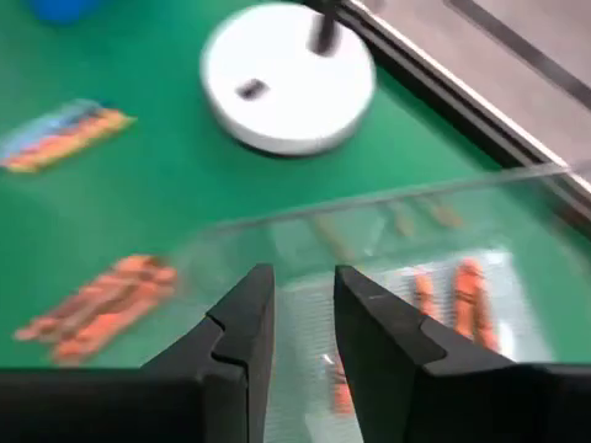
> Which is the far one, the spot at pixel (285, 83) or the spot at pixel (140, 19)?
The spot at pixel (140, 19).
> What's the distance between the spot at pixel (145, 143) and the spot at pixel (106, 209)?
2.4 in.
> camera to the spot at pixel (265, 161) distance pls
12.1 in.
